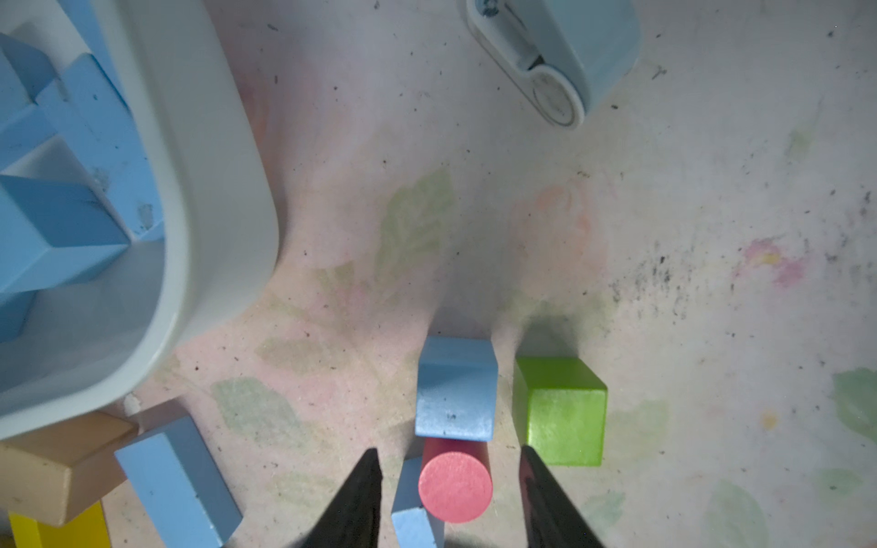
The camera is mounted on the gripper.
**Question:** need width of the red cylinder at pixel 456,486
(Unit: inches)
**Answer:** Probably around 1.1 in.

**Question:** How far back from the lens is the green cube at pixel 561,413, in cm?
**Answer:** Maybe 11.5 cm.

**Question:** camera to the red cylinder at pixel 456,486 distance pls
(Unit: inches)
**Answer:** Around 4.8 in.

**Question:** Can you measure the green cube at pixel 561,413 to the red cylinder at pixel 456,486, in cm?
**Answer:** That's roughly 4.9 cm.

